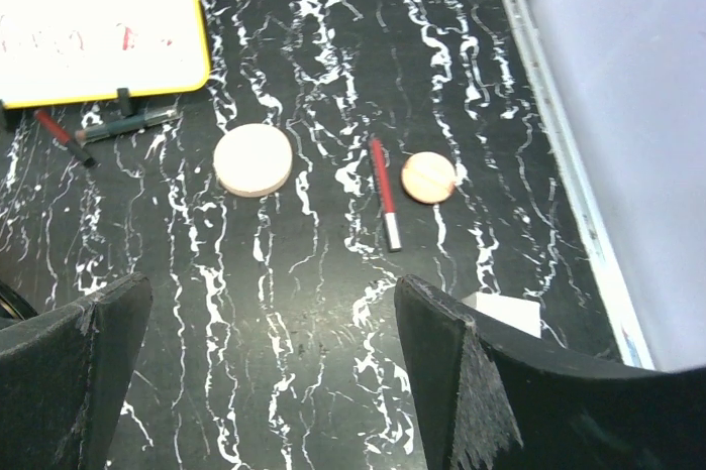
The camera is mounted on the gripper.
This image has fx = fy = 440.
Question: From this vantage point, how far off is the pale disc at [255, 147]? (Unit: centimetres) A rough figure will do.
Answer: Roughly 50 cm from the viewpoint.

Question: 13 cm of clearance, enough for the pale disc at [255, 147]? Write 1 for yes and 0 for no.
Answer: 1

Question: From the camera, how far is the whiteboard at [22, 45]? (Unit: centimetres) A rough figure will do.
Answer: It's 48 cm away.

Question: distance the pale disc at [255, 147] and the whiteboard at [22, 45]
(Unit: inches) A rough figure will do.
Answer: That's roughly 11 in.

